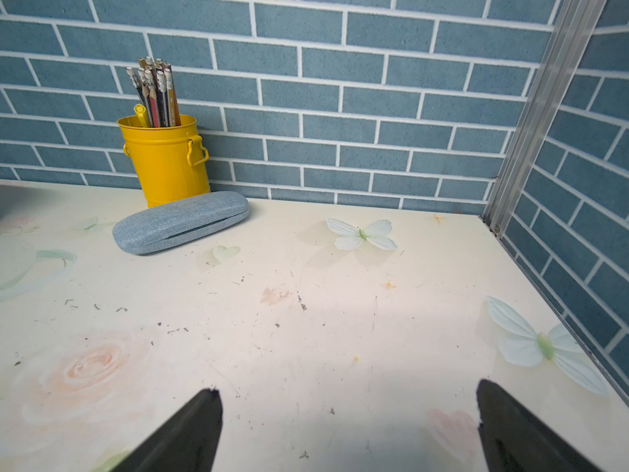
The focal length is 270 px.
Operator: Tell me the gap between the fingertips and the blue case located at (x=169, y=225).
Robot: 0.324 metres
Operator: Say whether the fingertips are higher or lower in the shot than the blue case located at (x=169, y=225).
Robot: lower
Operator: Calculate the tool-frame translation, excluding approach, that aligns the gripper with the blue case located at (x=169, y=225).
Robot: left: 0.216 metres, down: 0.038 metres
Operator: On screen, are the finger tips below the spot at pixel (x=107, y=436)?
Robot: no
